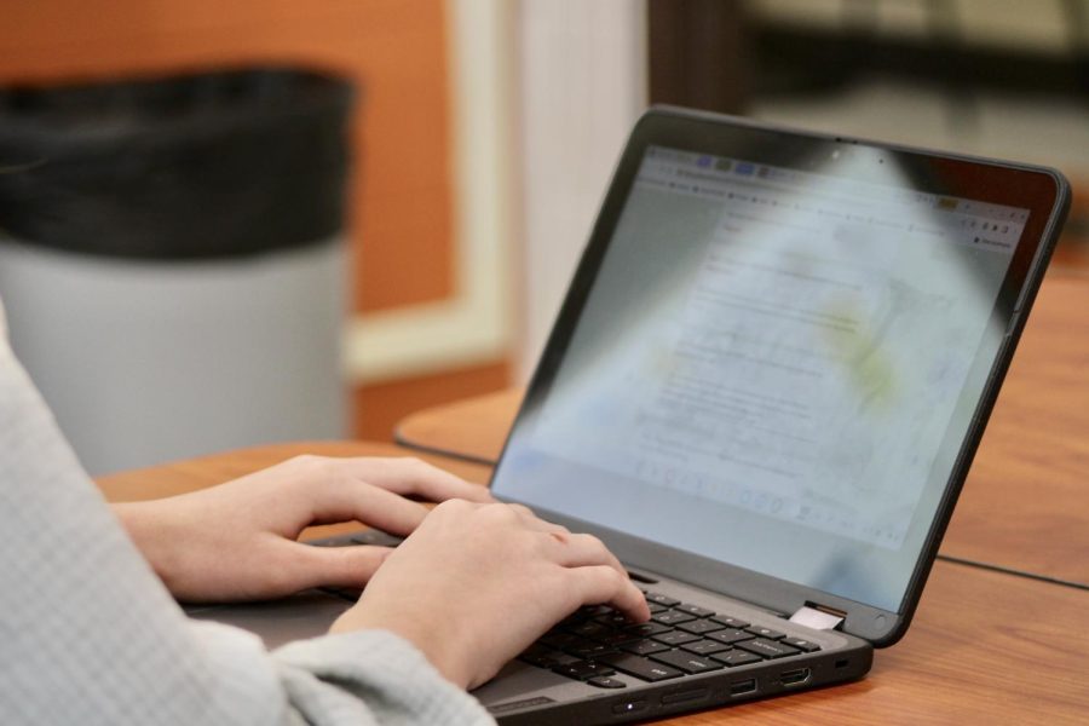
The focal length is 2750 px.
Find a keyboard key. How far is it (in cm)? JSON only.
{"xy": [641, 668], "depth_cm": 104.4}
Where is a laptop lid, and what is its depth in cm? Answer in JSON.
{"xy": [782, 359], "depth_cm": 117.1}
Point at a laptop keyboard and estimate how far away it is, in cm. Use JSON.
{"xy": [633, 641], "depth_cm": 107.4}
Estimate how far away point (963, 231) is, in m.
1.128
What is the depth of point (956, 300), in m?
1.120
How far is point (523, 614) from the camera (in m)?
1.037
